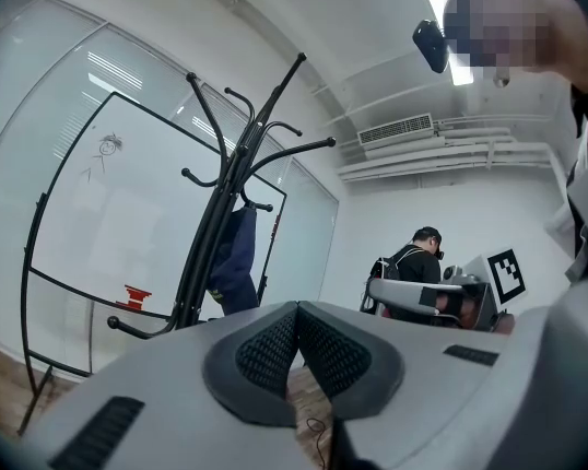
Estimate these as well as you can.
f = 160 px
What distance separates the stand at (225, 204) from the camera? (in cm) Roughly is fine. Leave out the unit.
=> 31
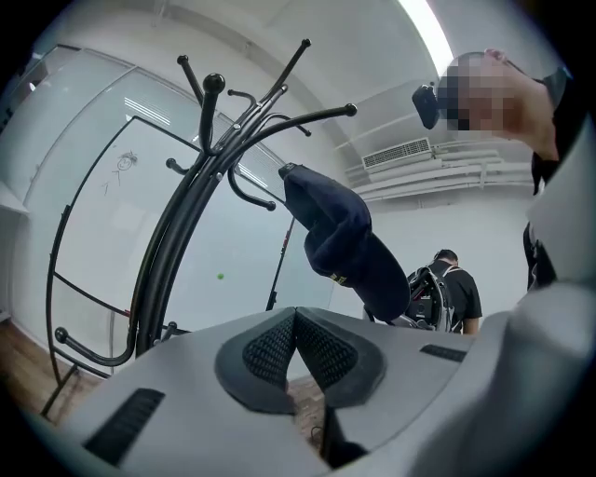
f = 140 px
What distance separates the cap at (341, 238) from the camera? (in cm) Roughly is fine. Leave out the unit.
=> 16
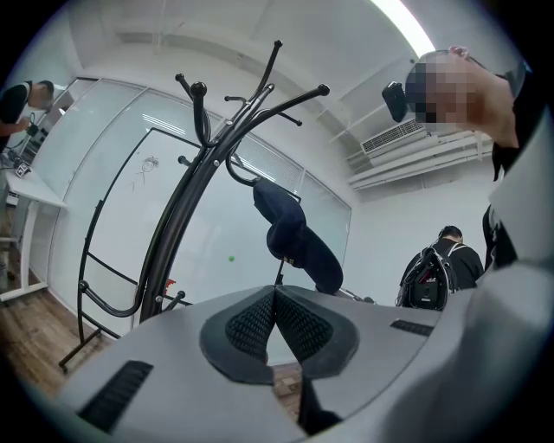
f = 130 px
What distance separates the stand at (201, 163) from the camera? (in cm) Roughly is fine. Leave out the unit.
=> 19
